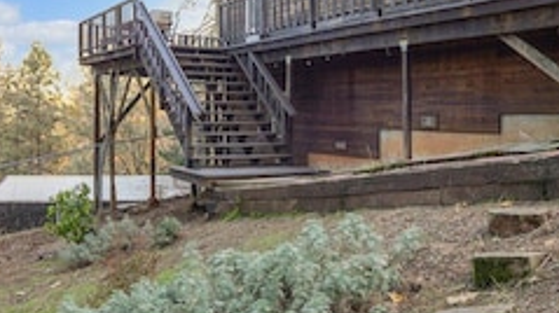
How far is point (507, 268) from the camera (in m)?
3.197
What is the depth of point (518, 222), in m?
3.914
